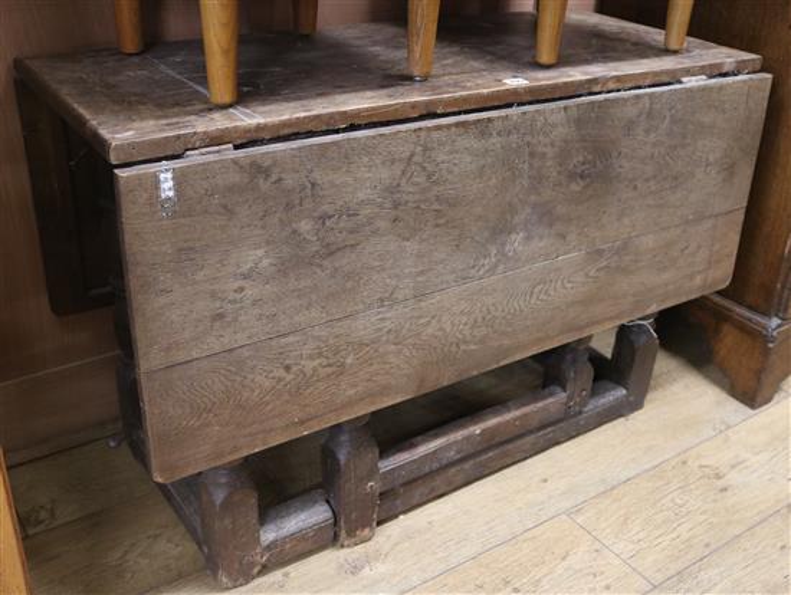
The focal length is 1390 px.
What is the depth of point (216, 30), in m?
1.849
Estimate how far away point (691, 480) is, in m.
2.447
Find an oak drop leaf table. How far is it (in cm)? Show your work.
Pixel: (396, 256)
Edges: (120, 337), (758, 141)
Span in the image = sqrt((758 - 120)^2 + (337 - 141)^2) = 667 px
Physical span ≈ 100.1 cm
Distance = focal length * physical span / span in the image = 1390 * 100.1 / 667 = 208.6 cm
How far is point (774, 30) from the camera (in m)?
2.450
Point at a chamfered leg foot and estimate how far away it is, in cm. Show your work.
Pixel: (353, 480)
Edges: (350, 420), (355, 543)
Span in the image = sqrt((355 - 350)^2 + (543 - 420)^2) = 123 px
Physical span ≈ 19.4 cm
Distance = focal length * physical span / span in the image = 1390 * 19.4 / 123 = 219.2 cm
